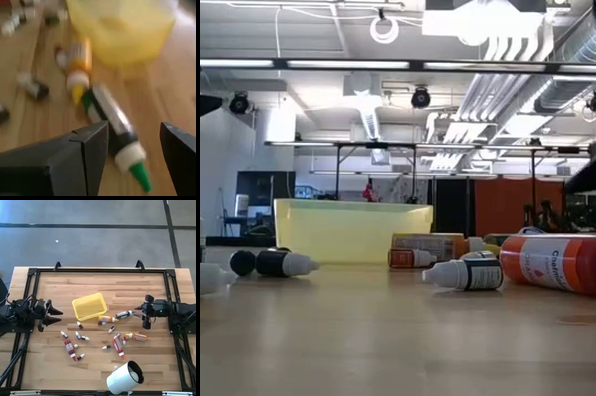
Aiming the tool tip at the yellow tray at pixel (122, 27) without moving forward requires 0.8 centimetres to the left and 6.2 centimetres up.
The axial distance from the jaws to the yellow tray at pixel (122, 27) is 17.0 centimetres.
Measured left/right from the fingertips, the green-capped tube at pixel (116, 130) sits 1.4 centimetres to the left.
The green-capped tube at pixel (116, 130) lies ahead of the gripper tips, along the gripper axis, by 4.9 centimetres.
